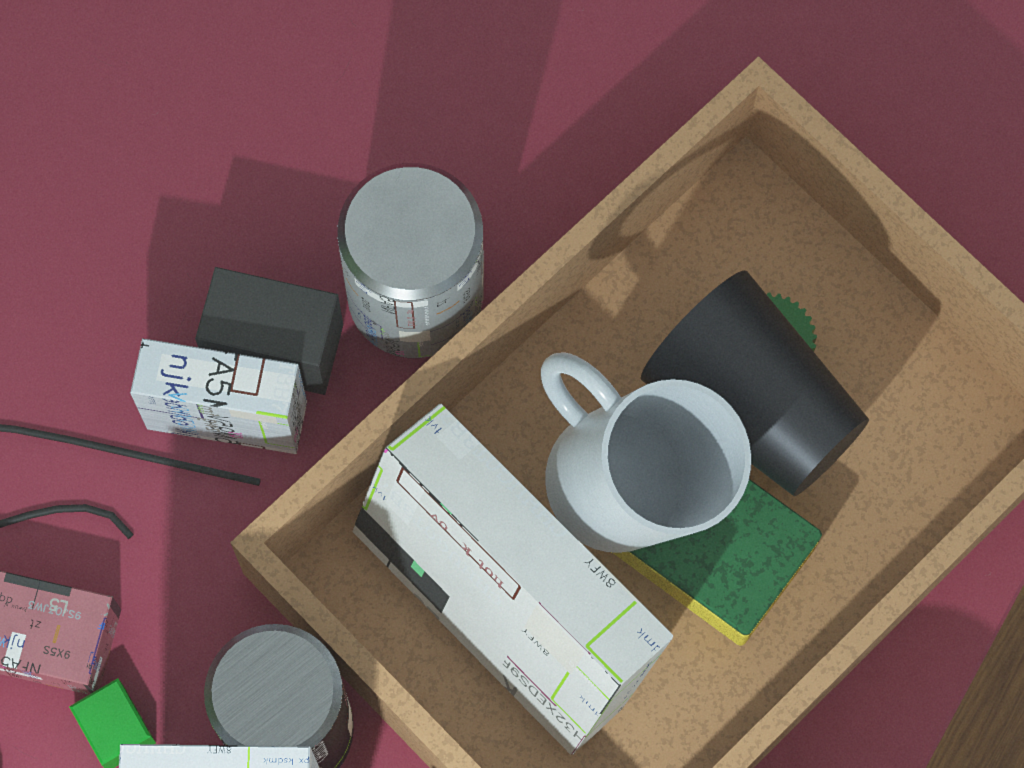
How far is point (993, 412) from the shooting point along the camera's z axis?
1435 millimetres

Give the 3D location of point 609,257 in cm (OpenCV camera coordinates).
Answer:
(5.3, -6.9, 144.7)

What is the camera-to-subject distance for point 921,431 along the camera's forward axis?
1.432 meters

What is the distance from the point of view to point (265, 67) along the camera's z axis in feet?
4.890

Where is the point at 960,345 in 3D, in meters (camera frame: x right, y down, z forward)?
(0.244, -0.021, 1.445)

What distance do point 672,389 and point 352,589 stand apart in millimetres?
226

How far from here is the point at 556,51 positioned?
4.904 feet

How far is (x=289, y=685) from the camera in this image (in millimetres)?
1270

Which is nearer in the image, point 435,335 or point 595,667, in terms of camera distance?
point 595,667

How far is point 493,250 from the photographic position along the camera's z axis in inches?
57.54

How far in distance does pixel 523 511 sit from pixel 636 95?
0.289 metres

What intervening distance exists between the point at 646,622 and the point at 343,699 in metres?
0.153

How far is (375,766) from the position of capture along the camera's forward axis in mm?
1382

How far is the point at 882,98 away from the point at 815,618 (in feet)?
0.983

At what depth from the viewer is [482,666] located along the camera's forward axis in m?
1.394

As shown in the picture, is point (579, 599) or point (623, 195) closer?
point (579, 599)
